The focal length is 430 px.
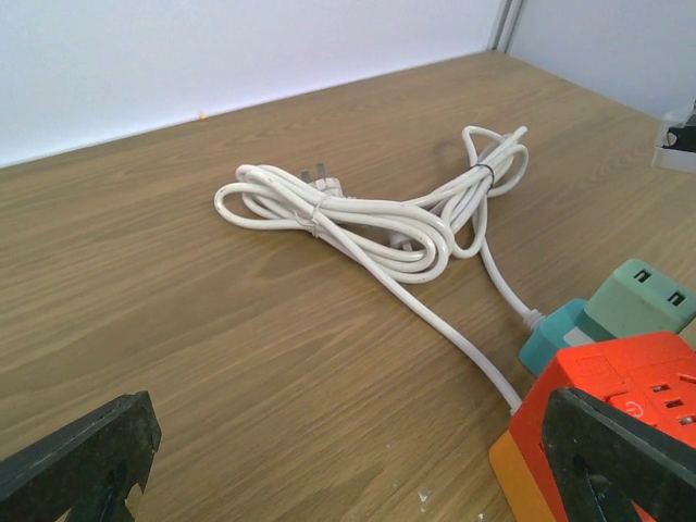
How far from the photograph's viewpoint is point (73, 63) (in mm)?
360

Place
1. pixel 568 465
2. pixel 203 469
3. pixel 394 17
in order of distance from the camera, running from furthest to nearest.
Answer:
pixel 394 17 → pixel 203 469 → pixel 568 465

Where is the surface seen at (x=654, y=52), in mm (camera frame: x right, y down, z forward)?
(413, -286, 567)

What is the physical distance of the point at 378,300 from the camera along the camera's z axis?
0.955 ft

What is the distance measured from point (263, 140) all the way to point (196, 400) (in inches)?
10.85

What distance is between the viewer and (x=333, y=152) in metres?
0.418

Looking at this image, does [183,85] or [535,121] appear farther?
[535,121]

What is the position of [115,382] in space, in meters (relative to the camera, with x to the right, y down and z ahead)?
(-0.126, 0.064, 0.232)

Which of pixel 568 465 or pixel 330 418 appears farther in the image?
pixel 330 418

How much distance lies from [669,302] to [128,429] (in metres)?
0.240

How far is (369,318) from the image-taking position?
0.918ft

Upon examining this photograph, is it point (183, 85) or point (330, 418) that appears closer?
point (330, 418)

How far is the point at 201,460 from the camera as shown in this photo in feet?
0.684

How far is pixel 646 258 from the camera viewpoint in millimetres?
348

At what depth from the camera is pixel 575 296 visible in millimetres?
311

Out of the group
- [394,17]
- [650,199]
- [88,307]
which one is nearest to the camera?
[88,307]

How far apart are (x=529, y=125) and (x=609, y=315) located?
1.117 ft

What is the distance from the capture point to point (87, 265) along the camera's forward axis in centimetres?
28.8

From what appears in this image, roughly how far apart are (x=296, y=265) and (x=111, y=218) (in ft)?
0.488

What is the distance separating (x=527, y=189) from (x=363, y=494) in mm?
317

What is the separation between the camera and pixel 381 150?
430 millimetres

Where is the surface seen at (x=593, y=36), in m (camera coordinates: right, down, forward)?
(0.361, -0.335, 0.617)

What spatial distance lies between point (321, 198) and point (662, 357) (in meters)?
0.220
